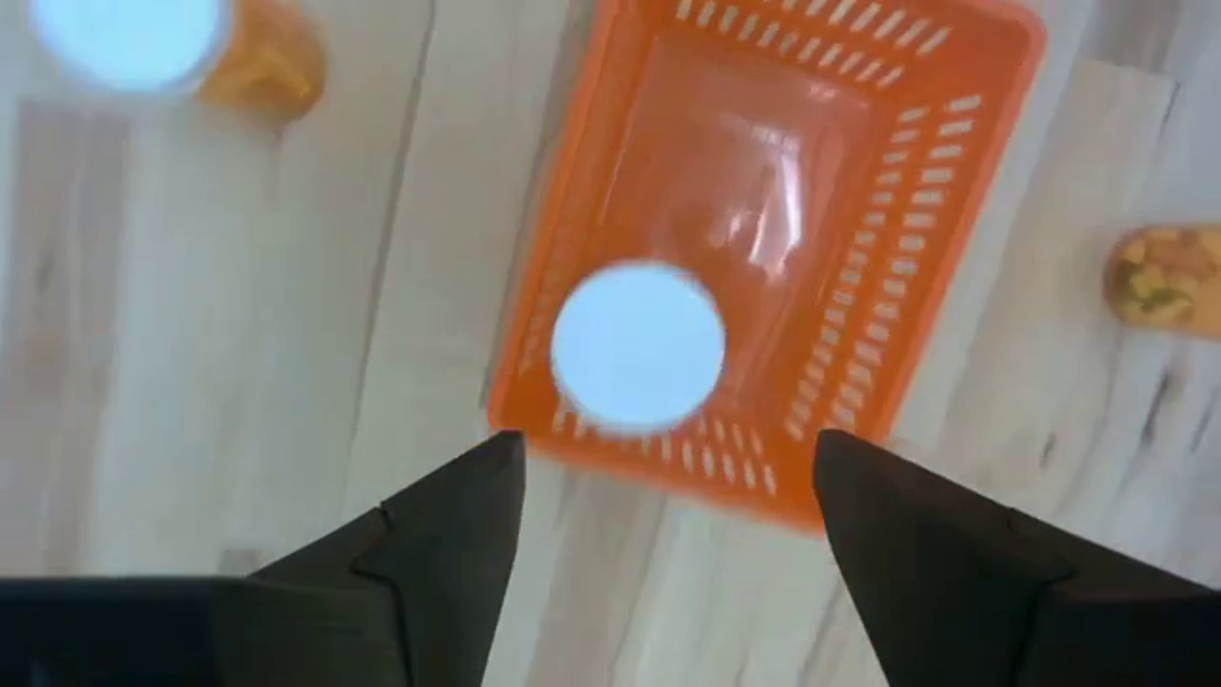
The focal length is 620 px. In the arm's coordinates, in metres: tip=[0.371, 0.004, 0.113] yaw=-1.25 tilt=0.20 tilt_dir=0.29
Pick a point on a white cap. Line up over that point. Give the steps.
White cap: pixel (638, 340)
Where the gripper would land: (652, 384)
Offset right in the image ≈ -0.004 m
Offset up in the image ≈ 0.011 m
Image right, in the arm's axes = (cos(yaw), sin(yaw)) = (cos(-1.25), sin(-1.25)) = (0.315, -0.949)
Image up, in the arm's axes = (-sin(yaw), cos(yaw)) = (0.949, 0.315)
Move = offset right × image right + offset up × image up = -0.004 × (0.315, -0.949) + 0.011 × (0.949, 0.315) = (0.009, 0.007) m
Target = tip + move = (0.371, 0.004) + (0.009, 0.007) = (0.380, 0.011) m
Length of the move = √(0.009² + 0.007²) = 0.011 m
Lined up already (within 0.02 m)? 0.011 < 0.02, so yes
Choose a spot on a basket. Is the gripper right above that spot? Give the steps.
Basket: pixel (786, 132)
Where the gripper would land: (652, 384)
Offset right in the image ≈ 0.051 m
Offset up in the image ≈ 0.075 m
Image right, in the arm's axes = (cos(yaw), sin(yaw)) = (cos(-1.25), sin(-1.25)) = (0.315, -0.949)
Image up, in the arm's axes = (-sin(yaw), cos(yaw)) = (0.949, 0.315)
Move = offset right × image right + offset up × image up = 0.051 × (0.315, -0.949) + 0.075 × (0.949, 0.315) = (0.087, -0.025) m
Target = tip + move = (0.371, 0.004) + (0.087, -0.025) = (0.458, -0.021) m
Length of the move = √(0.087² + (-0.025)²) = 0.091 m
Lined up (within 0.02 m)? 0.091 ≥ 0.02, so no
